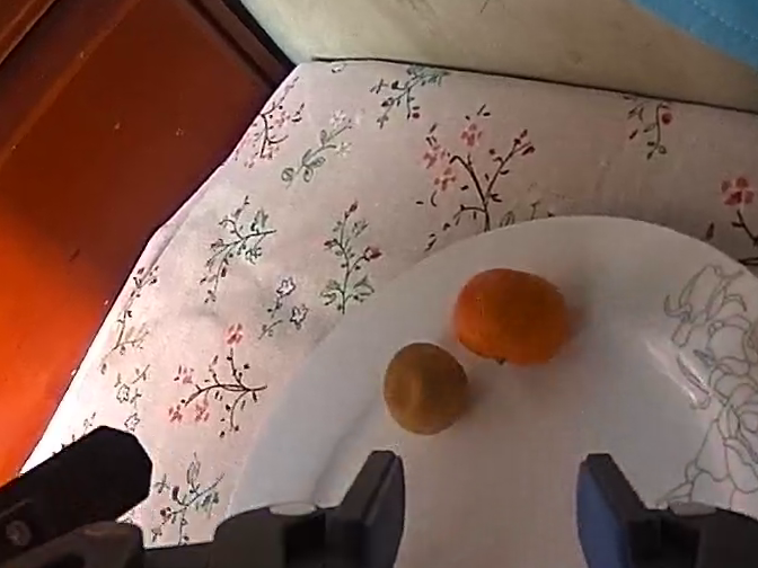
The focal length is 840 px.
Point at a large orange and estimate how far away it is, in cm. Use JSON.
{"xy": [509, 313], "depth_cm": 24.3}
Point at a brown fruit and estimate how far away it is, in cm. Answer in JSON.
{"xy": [422, 384], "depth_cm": 25.0}
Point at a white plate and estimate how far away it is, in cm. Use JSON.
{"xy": [692, 374], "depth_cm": 22.0}
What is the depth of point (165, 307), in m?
0.39
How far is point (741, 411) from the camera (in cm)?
20.4
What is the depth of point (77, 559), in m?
0.08
